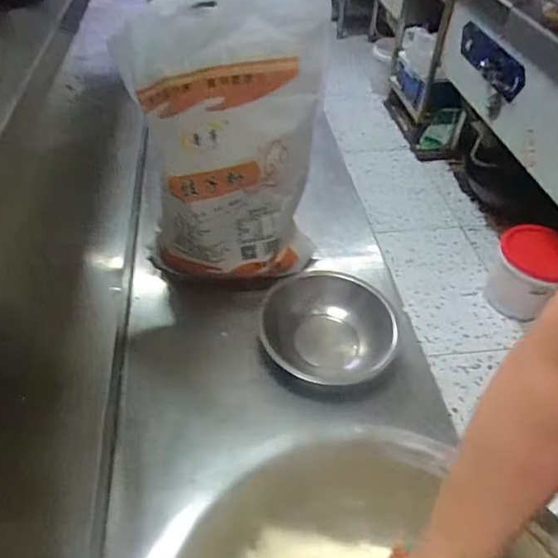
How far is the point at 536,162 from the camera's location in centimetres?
147.8

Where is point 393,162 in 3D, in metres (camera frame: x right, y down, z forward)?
(0.560, -0.575, 2.345)

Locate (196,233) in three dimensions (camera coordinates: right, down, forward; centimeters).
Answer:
(-11.1, -6.1, 62.8)

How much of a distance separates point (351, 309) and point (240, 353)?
0.168 meters

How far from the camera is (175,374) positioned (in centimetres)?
62.5

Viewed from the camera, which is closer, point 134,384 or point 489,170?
point 134,384

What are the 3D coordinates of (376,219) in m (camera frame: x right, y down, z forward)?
(0.426, -0.262, 2.086)

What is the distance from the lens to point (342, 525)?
1.619 ft

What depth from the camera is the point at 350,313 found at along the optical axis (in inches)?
26.15

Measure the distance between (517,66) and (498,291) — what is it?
0.758 meters

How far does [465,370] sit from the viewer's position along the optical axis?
1534mm

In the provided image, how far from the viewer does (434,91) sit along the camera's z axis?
7.165 feet

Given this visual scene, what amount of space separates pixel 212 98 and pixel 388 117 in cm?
237.6

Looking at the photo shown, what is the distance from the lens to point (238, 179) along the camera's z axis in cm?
60.6

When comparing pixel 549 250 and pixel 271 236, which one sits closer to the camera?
pixel 271 236

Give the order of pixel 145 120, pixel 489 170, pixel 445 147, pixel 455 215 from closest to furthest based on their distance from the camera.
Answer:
pixel 145 120 < pixel 489 170 < pixel 455 215 < pixel 445 147

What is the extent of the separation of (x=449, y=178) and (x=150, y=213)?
6.283 feet

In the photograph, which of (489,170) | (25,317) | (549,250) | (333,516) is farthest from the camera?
(489,170)

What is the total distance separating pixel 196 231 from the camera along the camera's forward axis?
24.56 inches

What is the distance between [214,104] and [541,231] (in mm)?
1415

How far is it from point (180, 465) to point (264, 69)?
1.553ft

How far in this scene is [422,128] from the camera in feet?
8.037

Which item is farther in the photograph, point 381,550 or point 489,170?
point 489,170
